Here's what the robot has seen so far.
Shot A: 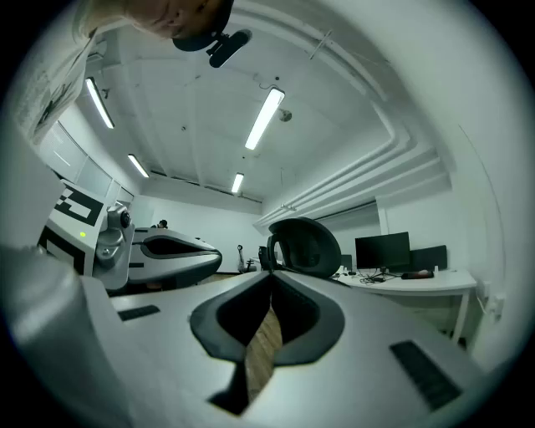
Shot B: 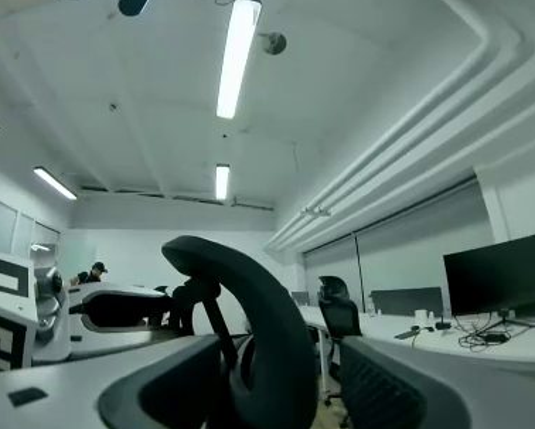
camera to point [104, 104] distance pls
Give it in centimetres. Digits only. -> 237
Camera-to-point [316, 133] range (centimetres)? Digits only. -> 294
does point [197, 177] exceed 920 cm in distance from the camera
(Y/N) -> N
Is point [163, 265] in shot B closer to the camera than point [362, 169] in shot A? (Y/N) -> N
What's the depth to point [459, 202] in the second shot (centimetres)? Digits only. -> 137
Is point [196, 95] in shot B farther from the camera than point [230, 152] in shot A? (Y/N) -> N
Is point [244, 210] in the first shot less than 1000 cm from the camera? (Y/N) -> Y
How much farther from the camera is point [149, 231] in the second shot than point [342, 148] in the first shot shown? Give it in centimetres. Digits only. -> 254
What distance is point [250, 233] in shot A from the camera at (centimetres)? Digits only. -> 492
